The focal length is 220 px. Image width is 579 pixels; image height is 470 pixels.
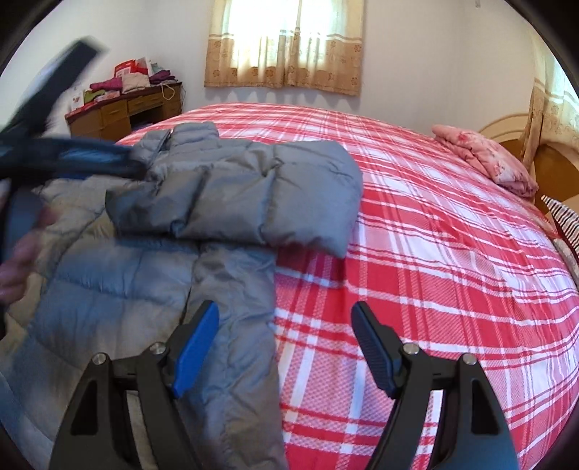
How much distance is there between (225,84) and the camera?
5.644 ft

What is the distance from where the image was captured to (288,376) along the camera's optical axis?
0.391 ft

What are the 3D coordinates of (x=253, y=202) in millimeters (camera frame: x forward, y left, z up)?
(167, 24, 34)

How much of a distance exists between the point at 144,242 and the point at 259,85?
7.114 ft

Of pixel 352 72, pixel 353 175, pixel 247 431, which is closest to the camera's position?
pixel 247 431

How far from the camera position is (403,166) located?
1.429 feet

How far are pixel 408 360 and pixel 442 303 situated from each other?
14.1 cm

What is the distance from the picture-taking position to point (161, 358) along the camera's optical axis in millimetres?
65

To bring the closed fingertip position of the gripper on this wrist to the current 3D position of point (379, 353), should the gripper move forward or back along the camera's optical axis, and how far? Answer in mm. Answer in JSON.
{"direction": "back", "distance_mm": 55}

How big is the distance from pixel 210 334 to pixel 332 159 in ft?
0.609

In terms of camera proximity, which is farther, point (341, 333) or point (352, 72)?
point (352, 72)

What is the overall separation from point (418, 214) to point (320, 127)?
1.670ft

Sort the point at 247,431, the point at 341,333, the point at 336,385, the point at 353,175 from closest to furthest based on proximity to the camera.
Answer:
the point at 247,431 < the point at 336,385 < the point at 341,333 < the point at 353,175

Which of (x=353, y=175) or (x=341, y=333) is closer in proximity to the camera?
(x=341, y=333)

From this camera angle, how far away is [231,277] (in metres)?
0.145

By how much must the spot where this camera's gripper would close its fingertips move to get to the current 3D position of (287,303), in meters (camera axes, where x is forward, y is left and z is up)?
(0.032, -0.002, -0.006)

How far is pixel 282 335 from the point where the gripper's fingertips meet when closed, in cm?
2.7

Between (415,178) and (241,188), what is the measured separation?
38.8 centimetres

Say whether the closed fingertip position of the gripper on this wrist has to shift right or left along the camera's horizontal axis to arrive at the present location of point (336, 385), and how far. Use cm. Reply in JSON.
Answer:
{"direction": "right", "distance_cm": 3.1}

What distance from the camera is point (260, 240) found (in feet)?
0.538

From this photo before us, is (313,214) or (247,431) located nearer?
(247,431)

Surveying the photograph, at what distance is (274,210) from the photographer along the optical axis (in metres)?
0.164

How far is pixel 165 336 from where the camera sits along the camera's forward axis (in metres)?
0.114

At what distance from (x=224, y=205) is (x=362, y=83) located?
216.6 cm

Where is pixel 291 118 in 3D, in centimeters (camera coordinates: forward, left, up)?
(73.7, -2.8, 48.4)

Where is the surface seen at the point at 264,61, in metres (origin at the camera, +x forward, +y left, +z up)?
(1.522, 0.178, 1.719)

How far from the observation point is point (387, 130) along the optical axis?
2.625ft
